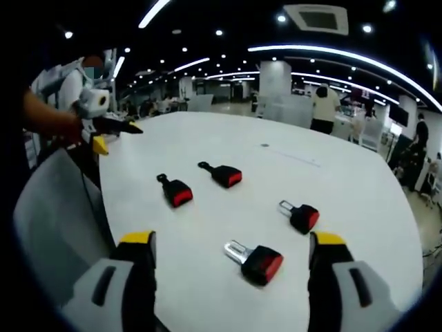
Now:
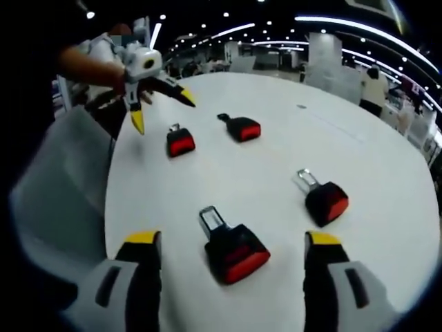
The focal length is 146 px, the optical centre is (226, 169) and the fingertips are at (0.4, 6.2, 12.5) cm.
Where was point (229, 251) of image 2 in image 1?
[261, 262]
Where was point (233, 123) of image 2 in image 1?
[216, 172]
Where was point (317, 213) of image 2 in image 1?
[301, 227]
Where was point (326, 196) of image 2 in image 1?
[304, 215]
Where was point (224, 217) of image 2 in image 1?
[241, 245]
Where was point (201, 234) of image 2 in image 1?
[231, 261]
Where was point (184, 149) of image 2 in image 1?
[184, 200]
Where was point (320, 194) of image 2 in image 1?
[301, 214]
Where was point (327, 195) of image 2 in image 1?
[304, 214]
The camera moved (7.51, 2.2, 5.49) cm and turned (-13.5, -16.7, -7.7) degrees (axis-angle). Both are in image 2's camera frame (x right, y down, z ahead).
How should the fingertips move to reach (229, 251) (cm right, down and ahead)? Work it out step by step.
In image 1: (261, 262)
Lens distortion: noticeable, but triangulation still works here
Corrected for the turn = (261, 262) rotated by (13.5, 16.7, 7.7) degrees = (292, 232)
Shift in x = 292 - 229 = 63 px
Pixels from centre = 292 - 226 = 66 px
Depth = (focal length * move right - pixels from centre * move ahead) / shift = (146 * 7.51 - 66 * 5.49) / 63 = (1096.46 - 362.34) / 63 = 734.12 / 63 = 11.7 cm
Right of the camera ≈ 0.3 cm
Down from the camera ≈ 7.4 cm
Offset = (right, down, depth) - fingertips = (0.3, 7.4, 11.7) - (0.4, 6.2, 12.5) = (-0.1, 1.2, -0.8) cm
Between the fingers? maybe
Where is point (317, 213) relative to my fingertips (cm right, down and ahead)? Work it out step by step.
In image 1: (301, 227)
Lens distortion: noticeable, but triangulation still works here
Corrected for the turn = (301, 227) rotated by (13.5, 16.7, 7.7) degrees = (349, 211)
Shift in x = 349 - 317 = 32 px
Pixels from centre = 349 - 226 = 123 px
Depth = (focal length * move right - pixels from centre * move ahead) / shift = (146 * 7.51 - 123 * 5.49) / 32 = (1096.46 - 675.27) / 32 = 421.19 / 32 = 13.2 cm
Right of the camera ≈ 10.0 cm
Down from the camera ≈ 4.8 cm
Offset = (right, down, depth) - fingertips = (10.0, 4.8, 13.2) - (0.4, 6.2, 12.5) = (9.6, -1.4, 0.7) cm
Between the fingers? no
